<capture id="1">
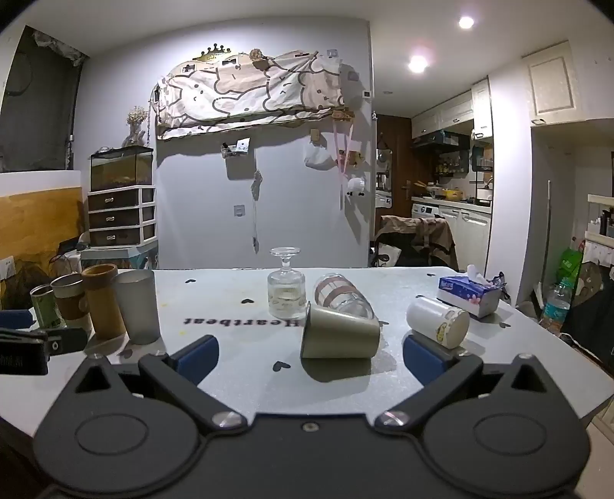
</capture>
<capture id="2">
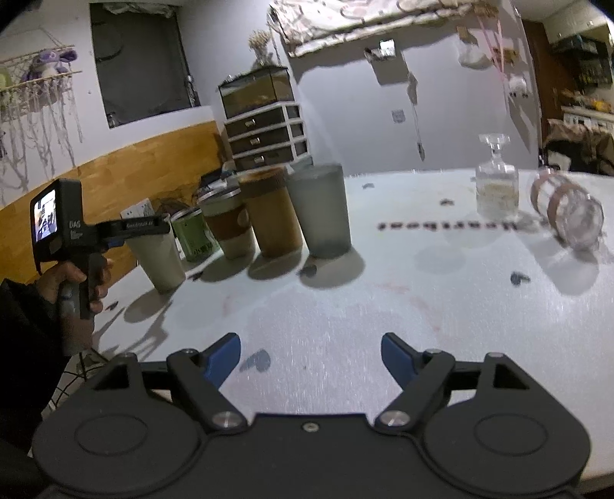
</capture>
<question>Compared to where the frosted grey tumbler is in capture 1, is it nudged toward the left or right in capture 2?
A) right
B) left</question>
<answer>A</answer>
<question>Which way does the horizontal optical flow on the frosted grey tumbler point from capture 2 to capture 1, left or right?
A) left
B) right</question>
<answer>A</answer>
